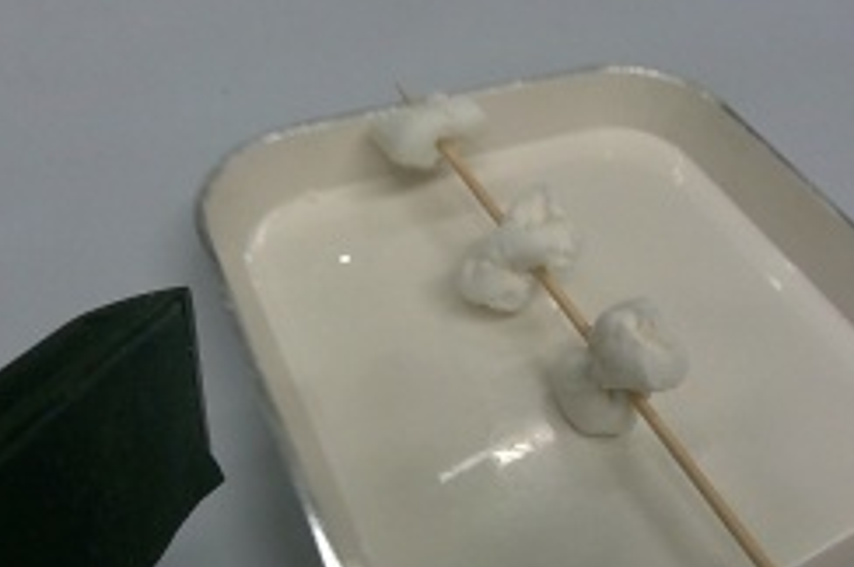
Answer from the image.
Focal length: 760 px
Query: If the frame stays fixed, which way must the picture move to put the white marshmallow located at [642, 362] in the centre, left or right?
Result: left
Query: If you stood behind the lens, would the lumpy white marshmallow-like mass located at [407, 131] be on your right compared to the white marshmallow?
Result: no
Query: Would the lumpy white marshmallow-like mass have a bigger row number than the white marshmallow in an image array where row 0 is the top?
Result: no
